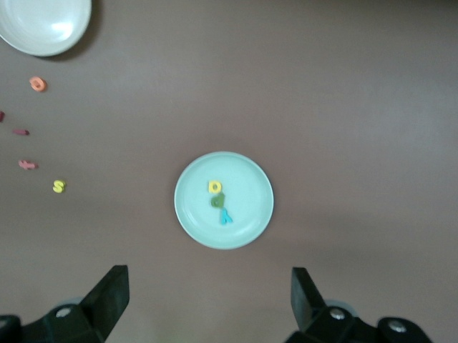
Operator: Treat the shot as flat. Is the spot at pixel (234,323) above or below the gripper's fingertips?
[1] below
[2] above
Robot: [1]
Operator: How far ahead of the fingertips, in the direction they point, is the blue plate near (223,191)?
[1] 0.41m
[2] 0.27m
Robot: [1]
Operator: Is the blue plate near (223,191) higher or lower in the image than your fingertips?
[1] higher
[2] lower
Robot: [1]
